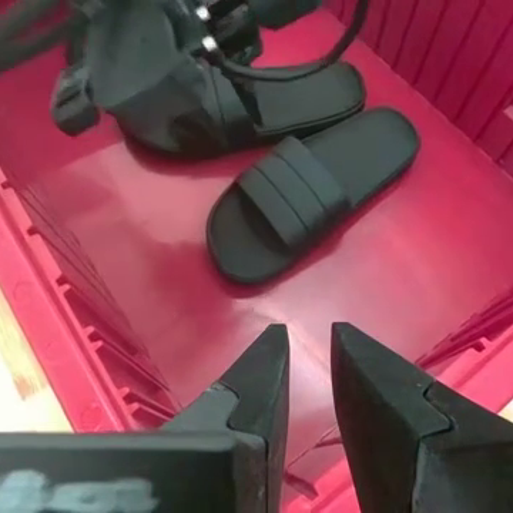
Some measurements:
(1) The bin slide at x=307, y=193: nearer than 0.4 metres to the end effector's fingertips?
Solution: yes
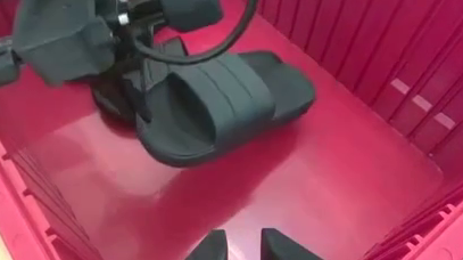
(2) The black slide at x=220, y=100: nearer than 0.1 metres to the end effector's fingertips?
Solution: no
